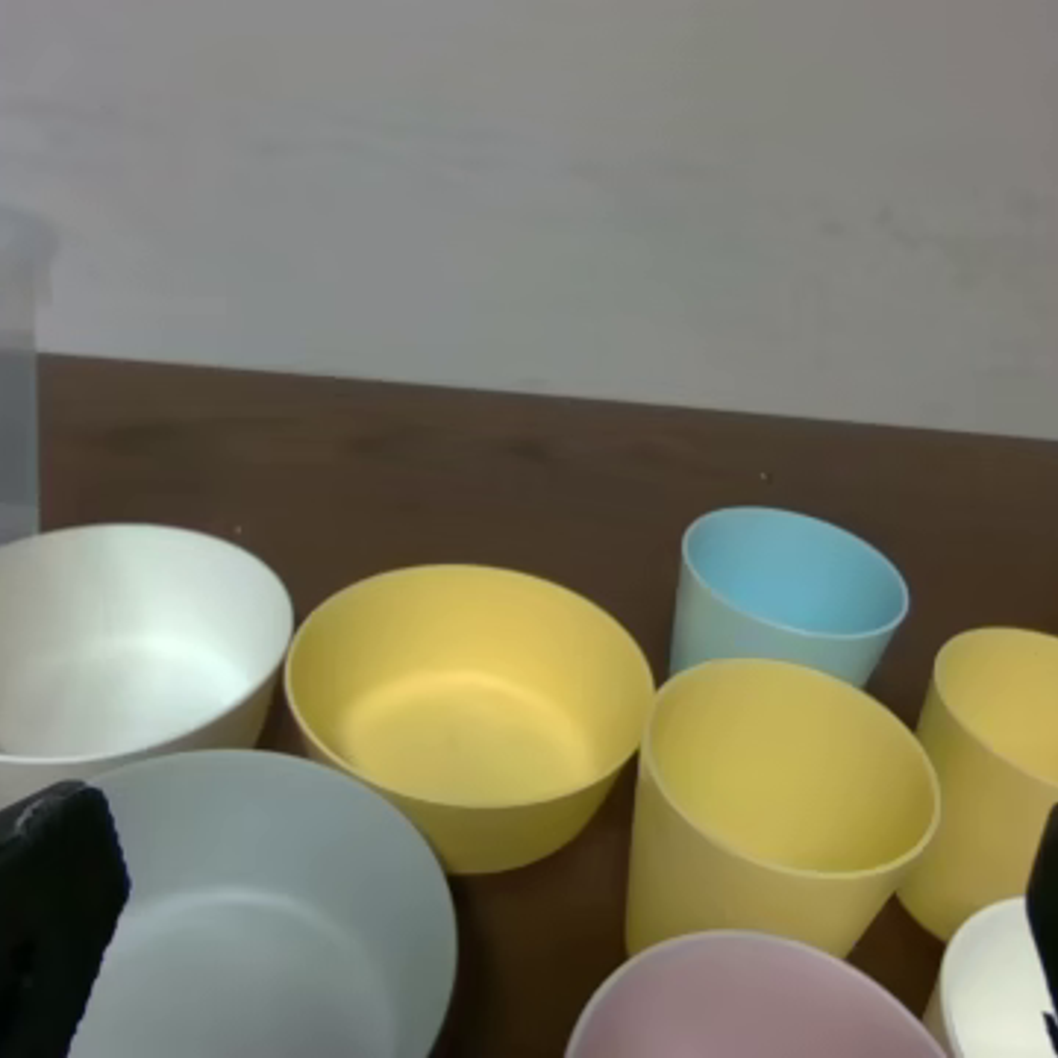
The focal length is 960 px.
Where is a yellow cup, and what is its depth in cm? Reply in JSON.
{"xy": [789, 797], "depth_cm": 28.2}
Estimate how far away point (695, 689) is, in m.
0.263
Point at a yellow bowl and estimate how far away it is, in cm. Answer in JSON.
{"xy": [468, 680], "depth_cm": 36.7}
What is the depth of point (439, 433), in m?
0.552
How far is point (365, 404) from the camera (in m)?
0.573
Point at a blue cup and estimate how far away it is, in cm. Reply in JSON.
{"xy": [794, 592], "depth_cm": 35.4}
